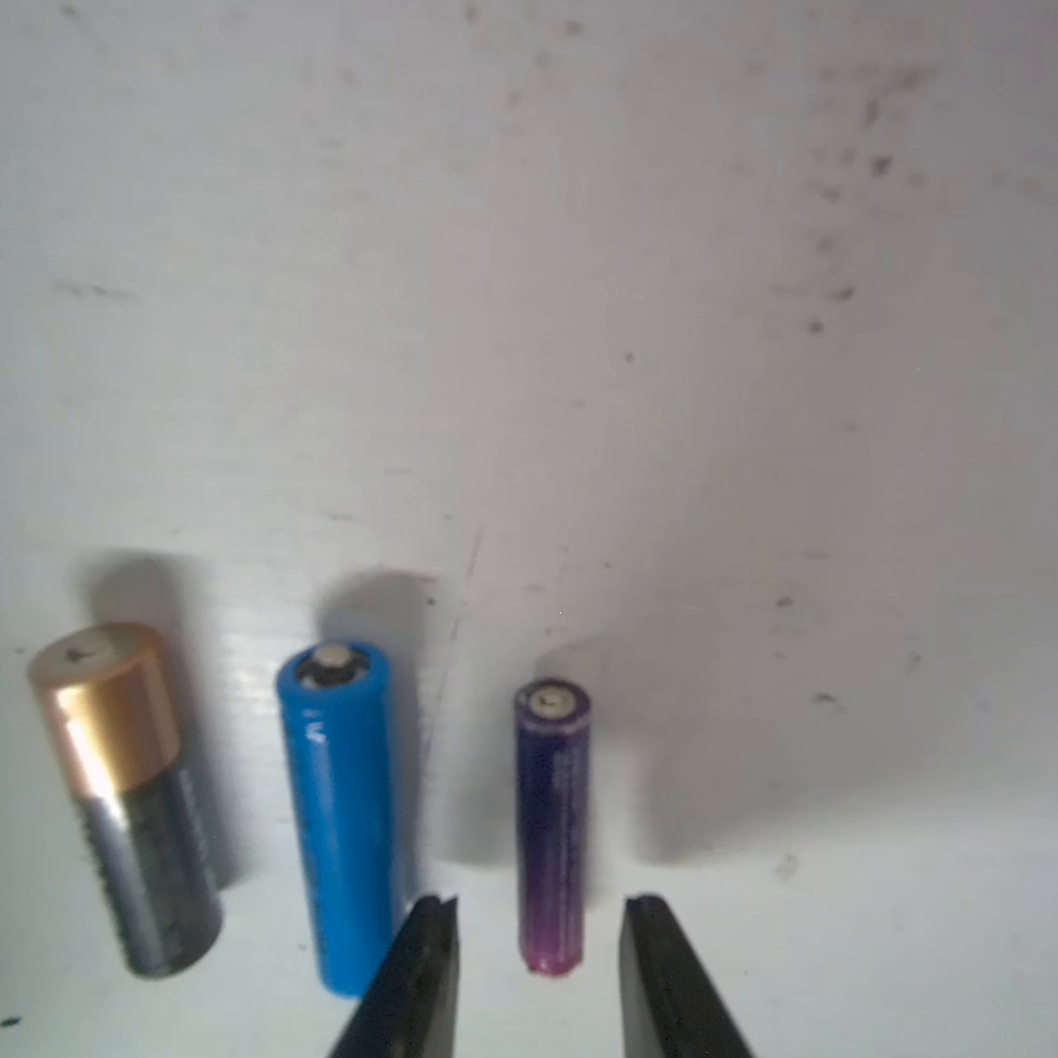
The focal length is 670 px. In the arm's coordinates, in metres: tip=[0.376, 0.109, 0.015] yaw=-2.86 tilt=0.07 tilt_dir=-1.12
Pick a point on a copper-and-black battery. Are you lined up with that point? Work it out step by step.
Copper-and-black battery: at (131, 796)
Spot straight below the gripper: (525, 926)
Error right in the picture ≈ -0.050 m
Error up in the picture ≈ 0.025 m
Picture right, in the arm's axes = (cos(yaw), sin(yaw)) = (cos(-2.86), sin(-2.86)) = (-0.961, -0.278)
Picture up, in the arm's axes = (-sin(yaw), cos(yaw)) = (0.278, -0.961)
Move = error right * picture right + error up * picture up = -0.050 * (-0.961, -0.278) + 0.025 * (0.278, -0.961) = (0.055, -0.010) m
Target = tip + move = (0.376, 0.109) + (0.055, -0.010) = (0.431, 0.099) m
Length of the move = sqrt(0.055^2 + (-0.010)^2) = 0.056 m
Lined up (within 0.02 m)? 0.056 >= 0.02, so no
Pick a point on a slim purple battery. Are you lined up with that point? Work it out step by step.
Slim purple battery: at (551, 824)
Spot straight below the gripper: (525, 926)
Error right in the picture ≈ 0.003 m
Error up in the picture ≈ 0.019 m
Picture right, in the arm's axes = (cos(yaw), sin(yaw)) = (cos(-2.86), sin(-2.86)) = (-0.961, -0.278)
Picture up, in the arm's axes = (-sin(yaw), cos(yaw)) = (0.278, -0.961)
Move = error right * picture right + error up * picture up = 0.003 * (-0.961, -0.278) + 0.019 * (0.278, -0.961) = (0.002, -0.019) m
Target = tip + move = (0.376, 0.109) + (0.002, -0.019) = (0.378, 0.090) m
Length of the move = sqrt(0.002^2 + (-0.019)^2) = 0.019 m
Lined up (within 0.02 m)? 0.019 < 0.02, so yes
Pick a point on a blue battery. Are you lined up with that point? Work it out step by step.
Blue battery: at (346, 819)
Spot straight below the gripper: (525, 926)
Error right in the picture ≈ -0.023 m
Error up in the picture ≈ 0.022 m
Picture right, in the arm's axes = (cos(yaw), sin(yaw)) = (cos(-2.86), sin(-2.86)) = (-0.961, -0.278)
Picture up, in the arm's axes = (-sin(yaw), cos(yaw)) = (0.278, -0.961)
Move = error right * picture right + error up * picture up = -0.023 * (-0.961, -0.278) + 0.022 * (0.278, -0.961) = (0.028, -0.015) m
Target = tip + move = (0.376, 0.109) + (0.028, -0.015) = (0.404, 0.094) m
Length of the move = sqrt(0.028^2 + (-0.015)^2) = 0.032 m
Lined up (within 0.02 m)? 0.032 >= 0.02, so no
